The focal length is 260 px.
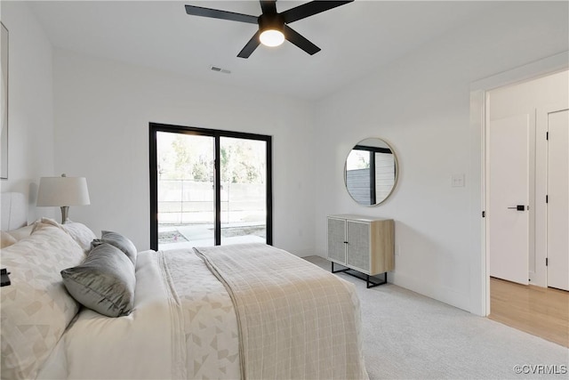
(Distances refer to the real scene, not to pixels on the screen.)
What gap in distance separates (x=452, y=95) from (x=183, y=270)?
2978mm

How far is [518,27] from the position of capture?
220 cm

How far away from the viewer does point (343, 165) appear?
4.11 m

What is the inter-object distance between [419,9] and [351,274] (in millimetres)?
3059

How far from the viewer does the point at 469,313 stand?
8.14 feet

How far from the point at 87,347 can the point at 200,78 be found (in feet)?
11.6

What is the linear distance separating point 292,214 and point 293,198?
11.6 inches

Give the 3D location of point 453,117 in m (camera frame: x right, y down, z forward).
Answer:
(1.72, -0.73, 2.69)

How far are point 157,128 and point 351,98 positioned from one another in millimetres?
2806

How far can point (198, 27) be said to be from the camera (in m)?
2.56

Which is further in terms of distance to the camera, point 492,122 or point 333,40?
point 492,122

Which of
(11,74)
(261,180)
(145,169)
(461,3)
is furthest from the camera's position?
(261,180)

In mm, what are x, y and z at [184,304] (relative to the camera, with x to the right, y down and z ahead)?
(-479, 550, 1268)

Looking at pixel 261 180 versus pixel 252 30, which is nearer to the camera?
pixel 252 30

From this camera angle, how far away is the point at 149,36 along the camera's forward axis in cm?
273

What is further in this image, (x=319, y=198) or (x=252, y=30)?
(x=319, y=198)

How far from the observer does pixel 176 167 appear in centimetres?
375

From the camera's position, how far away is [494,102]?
3.53 m

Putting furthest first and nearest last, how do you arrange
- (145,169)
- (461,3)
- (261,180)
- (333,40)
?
(261,180) > (145,169) > (333,40) > (461,3)

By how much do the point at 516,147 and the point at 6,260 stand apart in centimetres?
468

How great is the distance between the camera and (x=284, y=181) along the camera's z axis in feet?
14.8

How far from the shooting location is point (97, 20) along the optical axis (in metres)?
2.46

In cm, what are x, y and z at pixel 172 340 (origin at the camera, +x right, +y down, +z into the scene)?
(-49, 65, 114)
